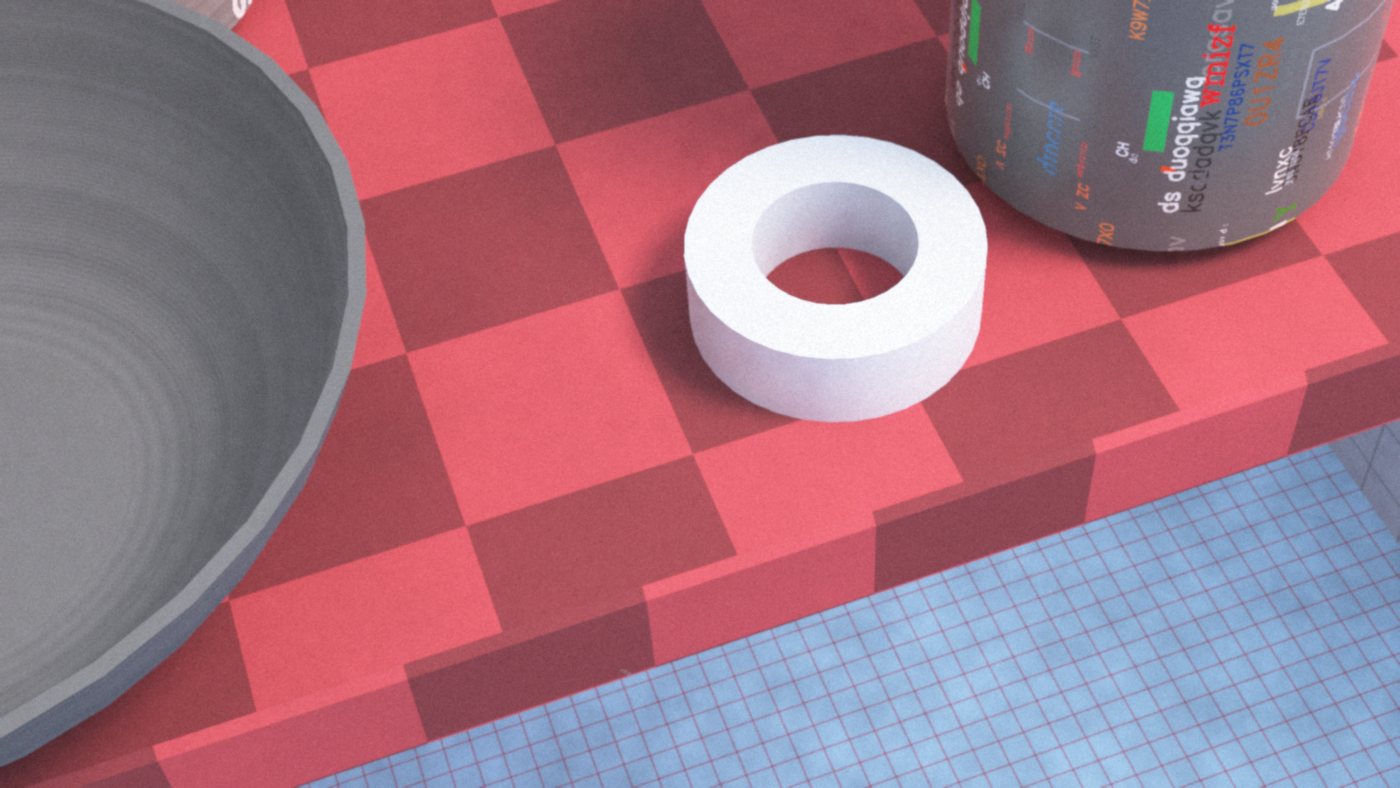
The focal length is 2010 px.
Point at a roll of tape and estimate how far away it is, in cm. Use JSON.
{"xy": [835, 342], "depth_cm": 36.9}
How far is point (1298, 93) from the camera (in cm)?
36.8
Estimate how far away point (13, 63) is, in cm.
39.7
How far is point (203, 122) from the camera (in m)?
0.385
